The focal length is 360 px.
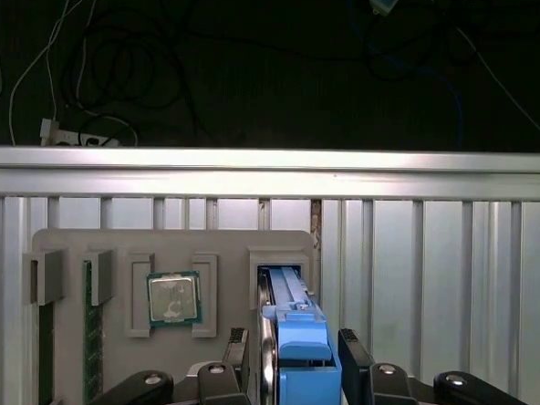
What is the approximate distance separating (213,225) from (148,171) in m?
0.07

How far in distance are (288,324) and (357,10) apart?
47.57 inches

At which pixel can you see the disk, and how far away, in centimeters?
(294, 339), 11.8 centimeters

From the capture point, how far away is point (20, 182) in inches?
10.66

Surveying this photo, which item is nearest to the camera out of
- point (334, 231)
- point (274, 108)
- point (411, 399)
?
point (411, 399)

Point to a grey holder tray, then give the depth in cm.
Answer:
(227, 244), 26.8 cm

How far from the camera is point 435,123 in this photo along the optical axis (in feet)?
3.72

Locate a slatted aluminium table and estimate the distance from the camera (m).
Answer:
(437, 280), 0.282 m

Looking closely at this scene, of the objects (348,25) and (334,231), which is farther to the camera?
(348,25)

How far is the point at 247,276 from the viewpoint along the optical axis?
10.52 inches

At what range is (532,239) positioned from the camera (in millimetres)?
284

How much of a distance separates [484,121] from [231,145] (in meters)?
0.81

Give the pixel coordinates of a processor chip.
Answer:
[173,298]

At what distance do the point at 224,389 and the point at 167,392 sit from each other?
0.02m

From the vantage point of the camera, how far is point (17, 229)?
27.1cm

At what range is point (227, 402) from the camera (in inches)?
3.46

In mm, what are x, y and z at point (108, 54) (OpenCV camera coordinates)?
(-496, -454, 1098)

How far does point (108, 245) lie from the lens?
263 millimetres

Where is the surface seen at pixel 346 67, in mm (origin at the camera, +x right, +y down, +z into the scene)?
(237, -422, 1117)

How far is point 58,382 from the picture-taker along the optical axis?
0.26 metres

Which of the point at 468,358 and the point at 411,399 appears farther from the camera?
the point at 468,358
